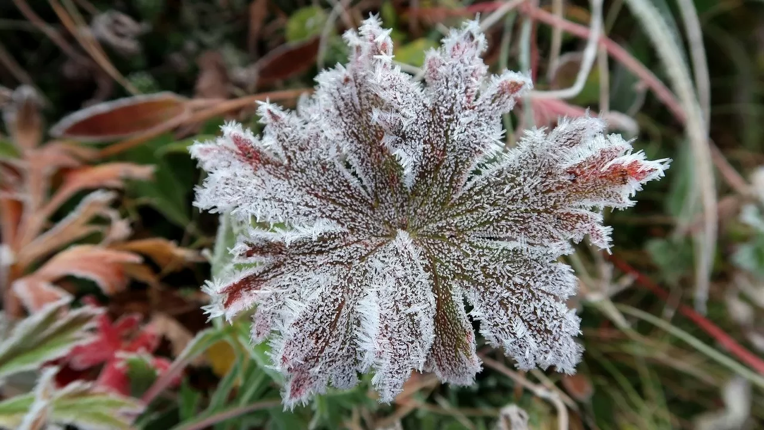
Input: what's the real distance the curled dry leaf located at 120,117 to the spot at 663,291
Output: I'd say 120 mm.
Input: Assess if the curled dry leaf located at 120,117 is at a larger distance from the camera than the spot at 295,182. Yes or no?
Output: Yes.
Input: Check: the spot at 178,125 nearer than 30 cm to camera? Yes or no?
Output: Yes.
